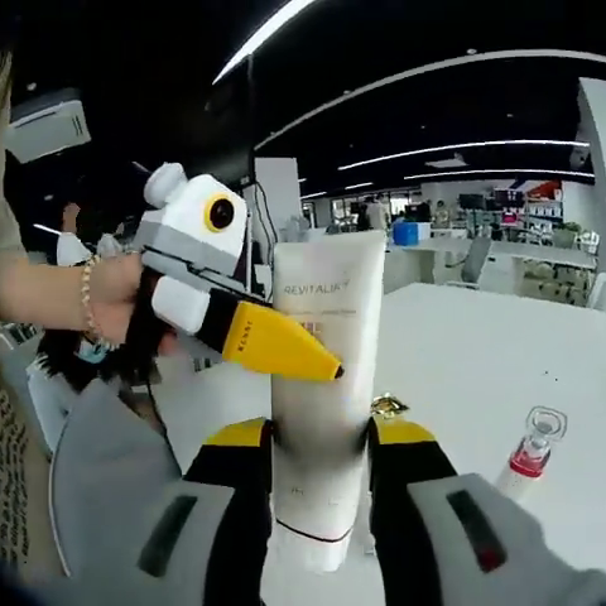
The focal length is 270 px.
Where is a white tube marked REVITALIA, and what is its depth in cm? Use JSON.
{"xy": [322, 429], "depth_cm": 10.0}
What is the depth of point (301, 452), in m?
0.101
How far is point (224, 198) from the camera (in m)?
0.169
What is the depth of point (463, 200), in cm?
464.9
